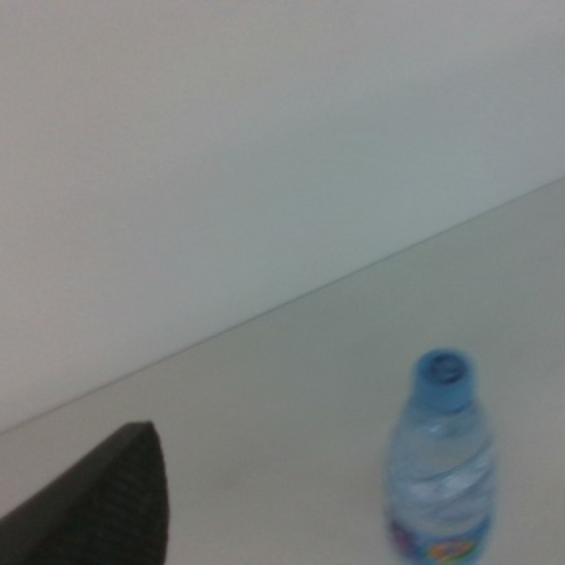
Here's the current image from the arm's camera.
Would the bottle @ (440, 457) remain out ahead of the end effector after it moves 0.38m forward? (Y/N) N.
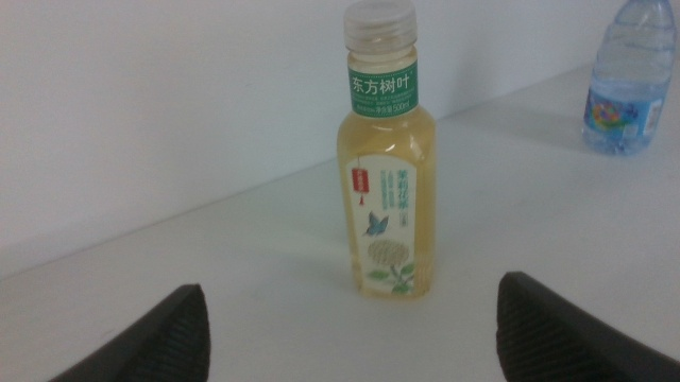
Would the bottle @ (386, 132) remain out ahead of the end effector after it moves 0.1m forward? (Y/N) Y.
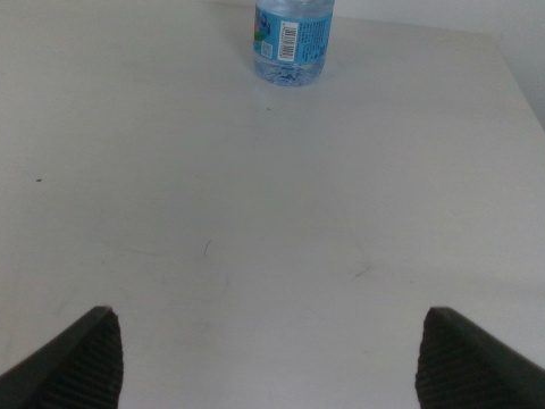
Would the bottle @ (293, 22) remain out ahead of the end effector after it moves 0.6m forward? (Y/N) N.
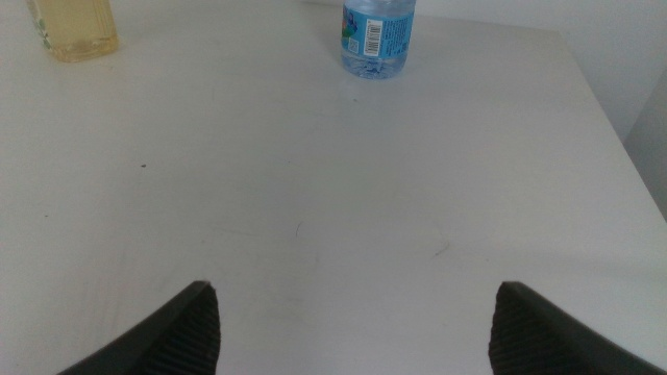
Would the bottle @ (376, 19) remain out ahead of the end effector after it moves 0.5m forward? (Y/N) N.
